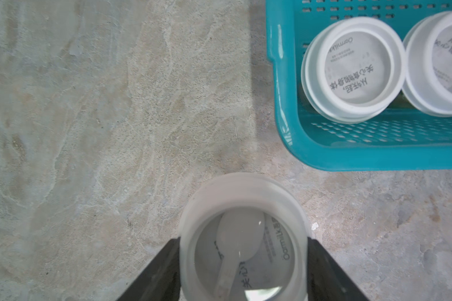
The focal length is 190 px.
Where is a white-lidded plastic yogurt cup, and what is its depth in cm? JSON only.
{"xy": [354, 64], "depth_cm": 14.4}
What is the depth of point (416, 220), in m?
0.213
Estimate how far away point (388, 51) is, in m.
0.138
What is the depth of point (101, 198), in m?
0.212
